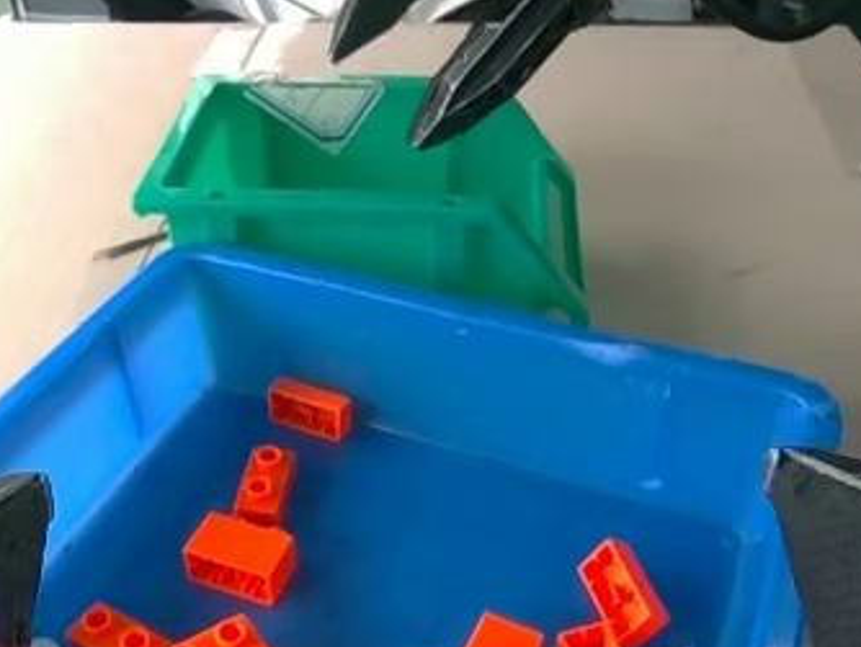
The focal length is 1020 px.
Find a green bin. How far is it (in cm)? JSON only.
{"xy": [295, 166], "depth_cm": 43.3}
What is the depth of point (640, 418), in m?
0.301
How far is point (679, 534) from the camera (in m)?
0.307
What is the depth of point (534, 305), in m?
0.356
